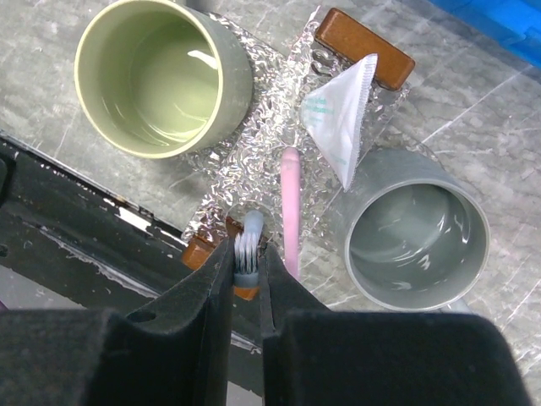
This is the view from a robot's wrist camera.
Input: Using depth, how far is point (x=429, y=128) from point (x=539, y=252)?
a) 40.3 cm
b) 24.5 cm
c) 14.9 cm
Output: c
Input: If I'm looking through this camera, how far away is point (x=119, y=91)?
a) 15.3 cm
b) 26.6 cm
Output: b
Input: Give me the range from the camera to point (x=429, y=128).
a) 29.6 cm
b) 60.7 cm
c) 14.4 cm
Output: a
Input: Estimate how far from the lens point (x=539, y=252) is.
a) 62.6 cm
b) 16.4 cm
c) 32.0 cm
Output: c
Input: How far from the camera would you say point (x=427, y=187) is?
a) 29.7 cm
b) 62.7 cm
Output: a
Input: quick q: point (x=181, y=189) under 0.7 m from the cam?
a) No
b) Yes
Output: b
